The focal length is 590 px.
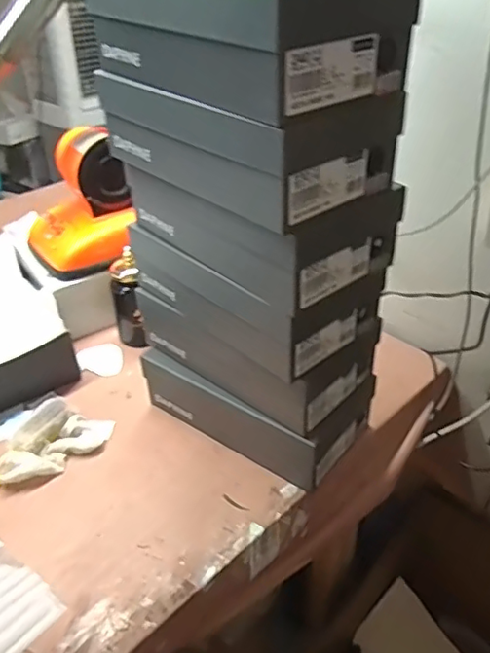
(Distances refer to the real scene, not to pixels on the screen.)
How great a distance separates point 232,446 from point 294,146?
47.5cm

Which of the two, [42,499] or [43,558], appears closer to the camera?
[43,558]

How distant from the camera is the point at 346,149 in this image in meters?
0.520

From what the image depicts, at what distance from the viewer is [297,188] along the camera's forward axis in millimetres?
497

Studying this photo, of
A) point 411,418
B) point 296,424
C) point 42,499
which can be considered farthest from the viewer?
point 411,418

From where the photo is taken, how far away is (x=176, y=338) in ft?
2.642

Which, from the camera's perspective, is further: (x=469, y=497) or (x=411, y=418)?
(x=469, y=497)

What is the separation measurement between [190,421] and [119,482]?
0.134 m

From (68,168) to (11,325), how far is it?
296 mm

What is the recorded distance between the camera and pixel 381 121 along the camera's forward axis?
0.532 meters

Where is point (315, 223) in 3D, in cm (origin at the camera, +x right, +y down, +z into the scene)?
(6.4, -9.4, 53.2)

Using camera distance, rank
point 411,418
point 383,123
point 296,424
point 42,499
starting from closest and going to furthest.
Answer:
point 383,123, point 296,424, point 42,499, point 411,418

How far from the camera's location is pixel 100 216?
1.012m

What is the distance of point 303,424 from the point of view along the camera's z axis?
69.5 centimetres

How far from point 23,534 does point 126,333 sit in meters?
0.398

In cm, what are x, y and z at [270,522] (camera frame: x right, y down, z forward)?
(3.1, 24.0, 72.6)

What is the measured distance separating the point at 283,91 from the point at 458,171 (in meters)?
0.397

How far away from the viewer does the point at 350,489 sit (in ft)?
2.709

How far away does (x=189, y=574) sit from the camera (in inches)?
26.43

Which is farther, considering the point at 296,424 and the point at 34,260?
the point at 34,260

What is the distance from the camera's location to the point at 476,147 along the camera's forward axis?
73.1 centimetres

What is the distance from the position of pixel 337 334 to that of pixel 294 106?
28.4 centimetres

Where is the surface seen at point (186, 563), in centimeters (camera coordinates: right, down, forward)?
(-6.7, 27.3, 68.2)
